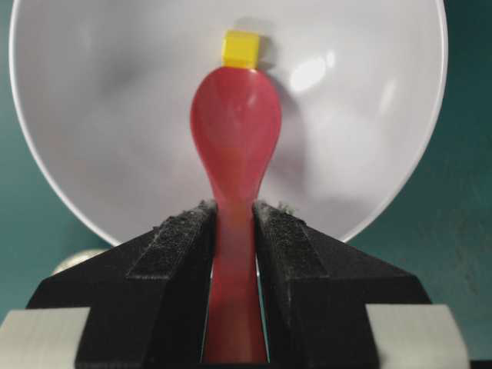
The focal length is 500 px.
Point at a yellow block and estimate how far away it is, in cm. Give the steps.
Location: (241, 48)
Edges: (222, 47), (258, 51)
Apparent span = √((258 − 222)² + (51 − 47)²) = 36 px
Real span ≈ 1.5 cm
Depth = focal length × real span / apparent span = 500 × 1.5 / 36 = 20.8 cm
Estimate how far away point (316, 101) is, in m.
0.22
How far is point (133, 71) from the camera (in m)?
0.22
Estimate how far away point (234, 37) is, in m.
0.21
